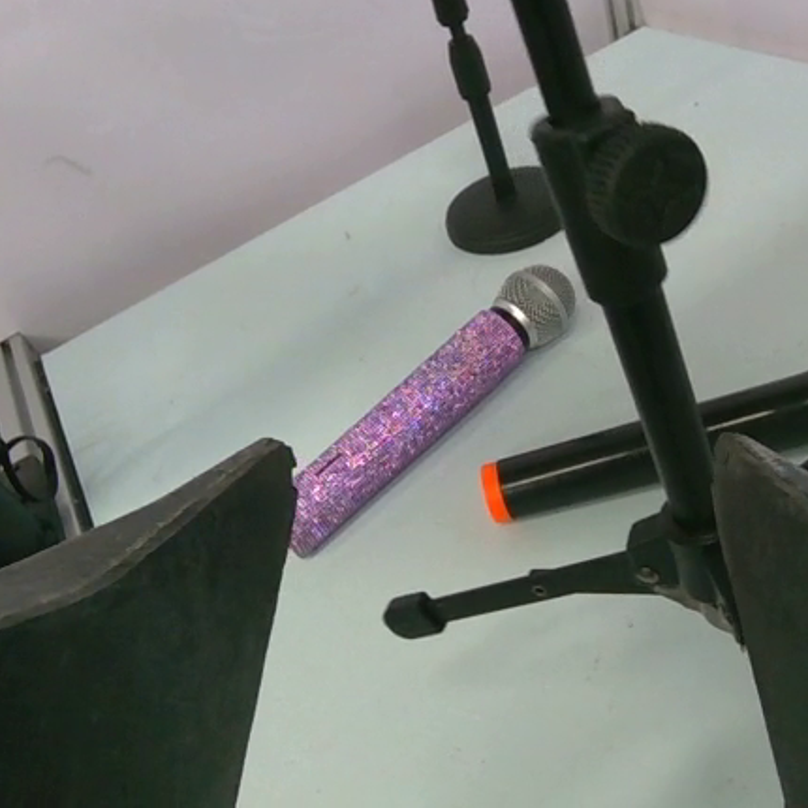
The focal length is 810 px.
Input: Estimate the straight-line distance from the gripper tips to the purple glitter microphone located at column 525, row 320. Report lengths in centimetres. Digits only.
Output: 36.1
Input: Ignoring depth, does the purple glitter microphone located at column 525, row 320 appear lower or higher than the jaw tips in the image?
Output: higher
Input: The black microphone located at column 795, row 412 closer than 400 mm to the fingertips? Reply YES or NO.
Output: YES
